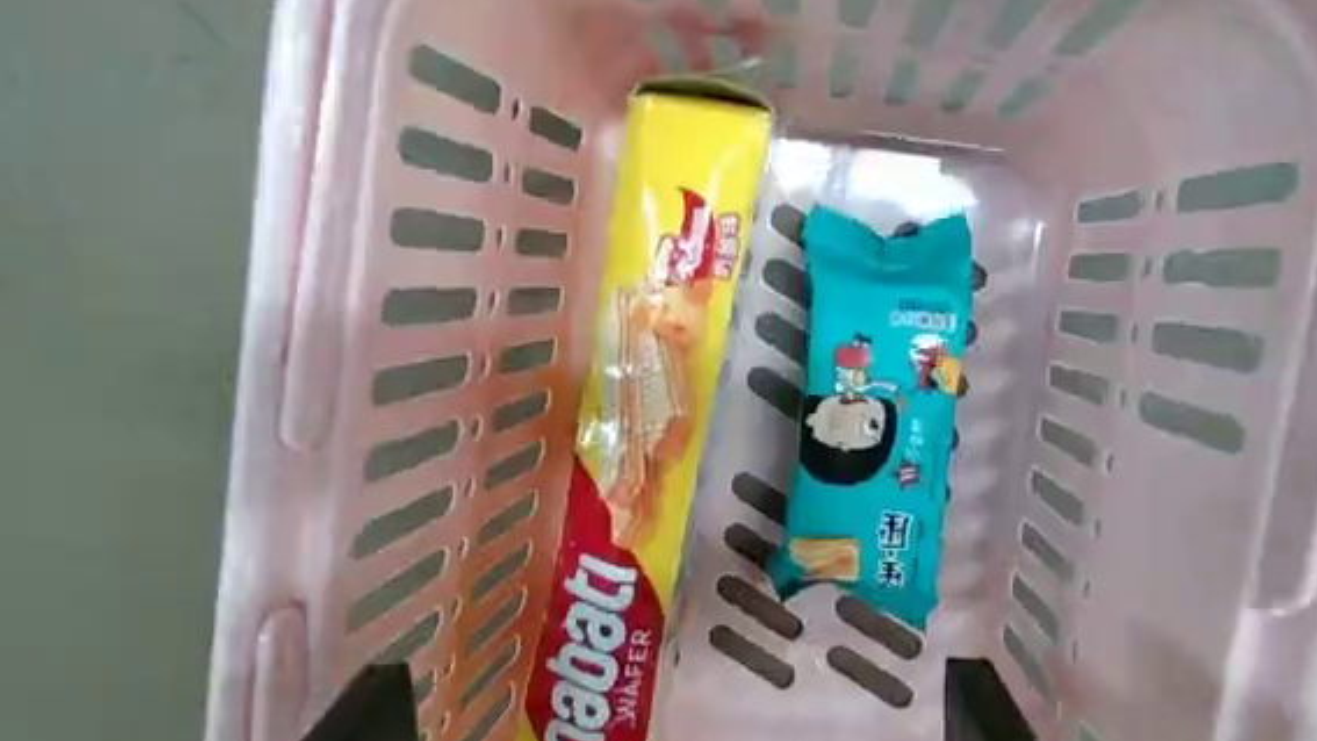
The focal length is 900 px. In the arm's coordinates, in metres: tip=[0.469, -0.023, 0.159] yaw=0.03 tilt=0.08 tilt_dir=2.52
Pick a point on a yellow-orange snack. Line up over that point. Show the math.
Yellow-orange snack: at (695, 145)
Where the gripper would land: (744, 483)
Gap right in the image ~ -0.004 m
Gap up in the image ~ 0.099 m
Image right, in the arm's axes = (cos(yaw), sin(yaw)) = (cos(0.03), sin(0.03)) = (1.000, 0.030)
Image up, in the arm's axes = (-sin(yaw), cos(yaw)) = (-0.030, 1.000)
Move = gap right * image right + gap up * image up = -0.004 * (1.000, 0.030) + 0.099 * (-0.030, 1.000) = (-0.007, 0.099) m
Target = tip + move = (0.469, -0.023) + (-0.007, 0.099) = (0.462, 0.076) m
Length of the move = sqrt((-0.007)**2 + 0.099**2) = 0.099 m
Lined up before the move (within 0.02 m)? 0.099 >= 0.02, so no
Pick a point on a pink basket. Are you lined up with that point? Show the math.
Pink basket: at (1202, 52)
Where the gripper would land: (744, 483)
Gap right in the image ~ 0.099 m
Gap up in the image ~ 0.112 m
Image right, in the arm's axes = (cos(yaw), sin(yaw)) = (cos(0.03), sin(0.03)) = (1.000, 0.030)
Image up, in the arm's axes = (-sin(yaw), cos(yaw)) = (-0.030, 1.000)
Move = gap right * image right + gap up * image up = 0.099 * (1.000, 0.030) + 0.112 * (-0.030, 1.000) = (0.096, 0.115) m
Target = tip + move = (0.469, -0.023) + (0.096, 0.115) = (0.565, 0.092) m
Length of the move = sqrt(0.096**2 + 0.115**2) = 0.150 m
Lined up (within 0.02 m)? 0.150 >= 0.02, so no
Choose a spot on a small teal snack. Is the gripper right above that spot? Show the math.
Small teal snack: at (890, 296)
Where the gripper would land: (744, 483)
Gap right in the image ~ 0.046 m
Gap up in the image ~ 0.064 m
Image right, in the arm's axes = (cos(yaw), sin(yaw)) = (cos(0.03), sin(0.03)) = (1.000, 0.030)
Image up, in the arm's axes = (-sin(yaw), cos(yaw)) = (-0.030, 1.000)
Move = gap right * image right + gap up * image up = 0.046 * (1.000, 0.030) + 0.064 * (-0.030, 1.000) = (0.044, 0.065) m
Target = tip + move = (0.469, -0.023) + (0.044, 0.065) = (0.513, 0.042) m
Length of the move = sqrt(0.044**2 + 0.065**2) = 0.078 m
Lined up (within 0.02 m)? 0.078 >= 0.02, so no
